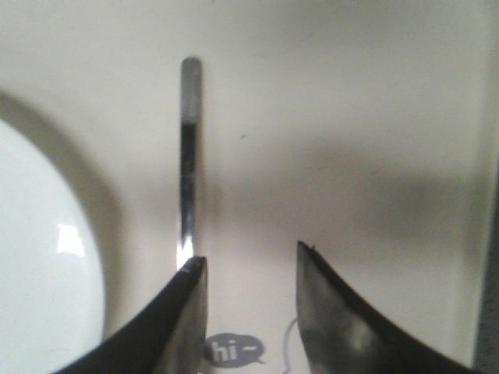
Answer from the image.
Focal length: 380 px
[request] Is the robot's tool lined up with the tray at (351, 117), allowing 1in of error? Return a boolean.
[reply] False
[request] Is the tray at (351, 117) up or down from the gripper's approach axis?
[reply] Up.
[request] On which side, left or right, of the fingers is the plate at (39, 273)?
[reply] Left.
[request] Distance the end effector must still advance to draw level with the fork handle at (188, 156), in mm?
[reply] 72mm.
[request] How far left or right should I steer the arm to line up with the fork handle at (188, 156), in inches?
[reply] Left: 1.2in.
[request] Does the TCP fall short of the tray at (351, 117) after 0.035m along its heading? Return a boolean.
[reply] True
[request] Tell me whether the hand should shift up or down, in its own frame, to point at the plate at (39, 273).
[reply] Down.
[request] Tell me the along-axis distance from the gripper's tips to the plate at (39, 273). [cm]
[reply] 5.7cm.
